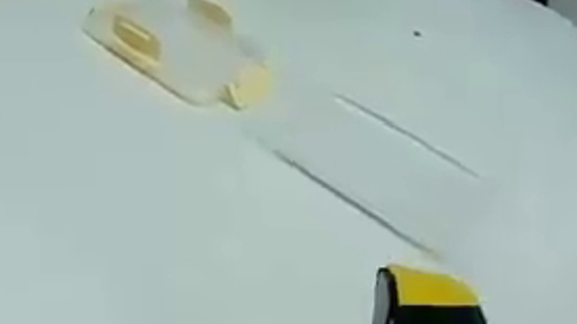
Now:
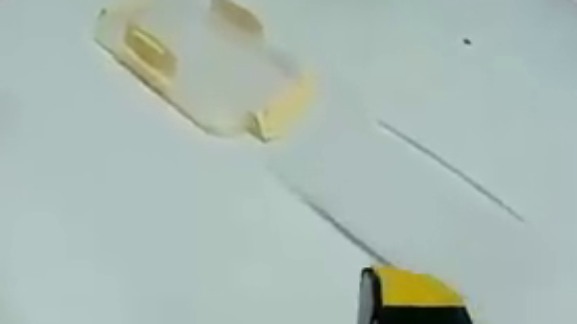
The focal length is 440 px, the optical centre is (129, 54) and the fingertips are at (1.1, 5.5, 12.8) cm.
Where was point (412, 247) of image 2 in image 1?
[380, 196]
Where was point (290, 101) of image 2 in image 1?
[255, 77]
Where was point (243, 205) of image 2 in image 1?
[224, 158]
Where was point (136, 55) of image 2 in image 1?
[124, 42]
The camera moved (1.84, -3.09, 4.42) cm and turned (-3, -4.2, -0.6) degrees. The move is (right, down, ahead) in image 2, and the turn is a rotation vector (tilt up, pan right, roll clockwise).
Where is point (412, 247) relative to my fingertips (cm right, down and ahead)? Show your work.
Match in image 1: (380, 196)
Lens distortion: too large to triangulate
Depth by eye ≈ 20.3 cm
Right of the camera ≈ 16.8 cm
Down from the camera ≈ 11.5 cm
From the fingertips = (right, down, depth) − fingertips = (16.8, 11.5, 20.3) − (1.1, 5.5, 12.8) = (15.7, 6.0, 7.5) cm
Would the fingertips close on that exact spot? no
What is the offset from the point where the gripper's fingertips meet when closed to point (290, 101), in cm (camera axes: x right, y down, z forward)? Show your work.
Match in image 1: (255, 77)
Lens distortion: small
Without the rotation = (255, 77) rotated by (3, 4.2, 0.6) degrees = (290, 56)
Parallax in y = 56 − 101 = -45 px
Pixels from centre = 56 − 54 = 2 px
Depth = (focal length × move down − pixels from centre × move ahead) / parallax = (440 × (-3.09) − 2 × 4.42) / (-45) = (-1359.6 − 8.84) / (-45) = -1368.44 / (-45) = 30.4 cm
Right of the camera ≈ 11.7 cm
Down from the camera ≈ 3.4 cm
From the fingertips = (right, down, depth) − fingertips = (11.7, 3.4, 30.4) − (1.1, 5.5, 12.8) = (10.6, -2.1, 17.6) cm
Would the fingertips close on that exact spot? no
